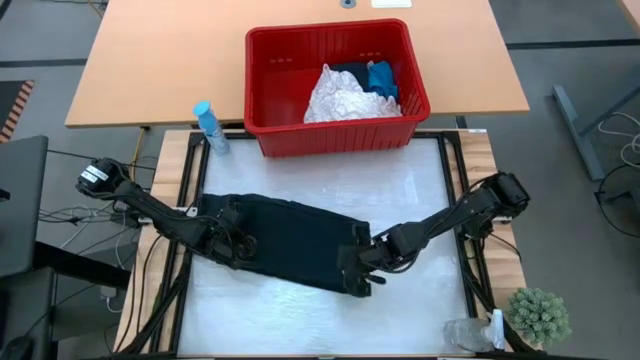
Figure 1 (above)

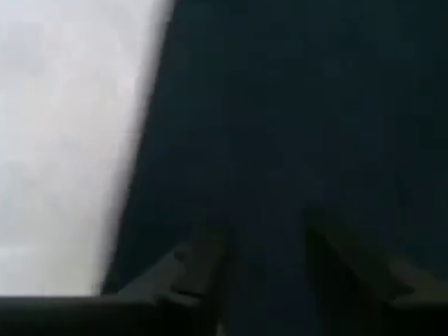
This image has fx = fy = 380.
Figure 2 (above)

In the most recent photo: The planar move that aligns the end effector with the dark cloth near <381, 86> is 7.6 cm to the right and 1.7 cm up.
